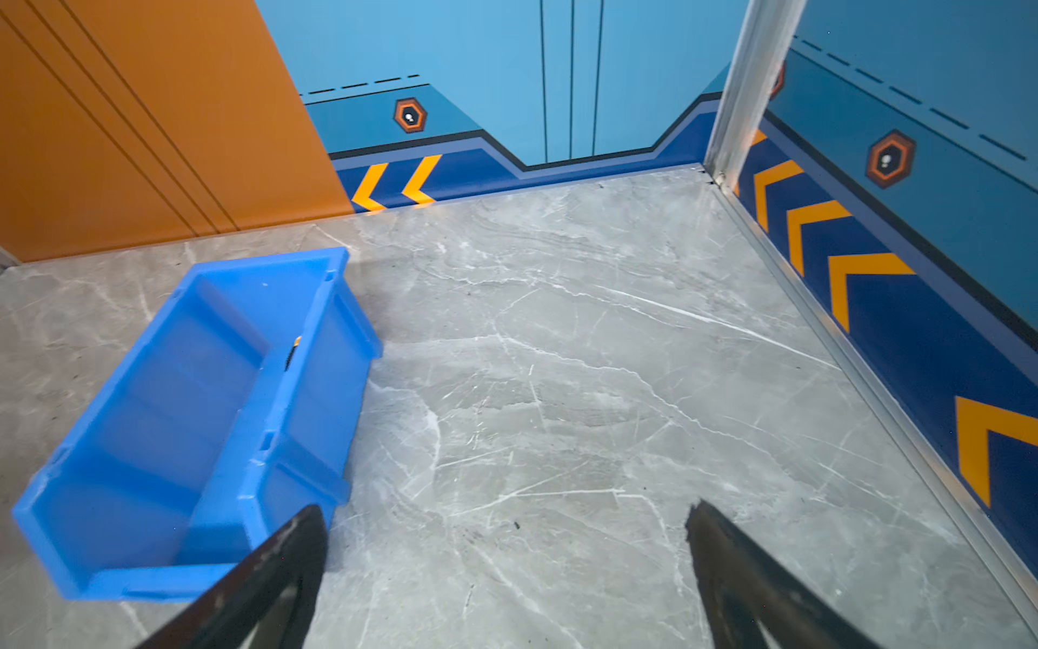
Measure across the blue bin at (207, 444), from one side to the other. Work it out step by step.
True size ~ 19.3 cm
Opposite edges: (122, 360), (331, 517)
Size in pixels = sqrt((331 - 122)**2 + (517 - 360)**2) = 261 px
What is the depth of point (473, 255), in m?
0.479
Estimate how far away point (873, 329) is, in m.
0.368
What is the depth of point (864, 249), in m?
0.367
